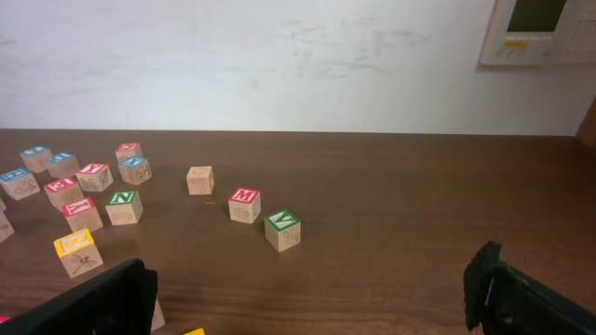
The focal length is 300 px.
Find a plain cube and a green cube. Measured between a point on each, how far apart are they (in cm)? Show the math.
Plain cube: at (200, 180), depth ≈ 41.4 cm
Green cube: at (281, 229), depth ≈ 32.2 cm
Difference in the image plane ≈ 12.5 cm
Depth difference = 41.4 - 32.2 = 9.2 cm
Distance = √(difference in the image plane² + depth difference²) = √(12.5² + 9.2²) = 15.5 cm
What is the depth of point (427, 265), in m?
0.318
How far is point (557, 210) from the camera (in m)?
0.399
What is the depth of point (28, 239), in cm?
34.8
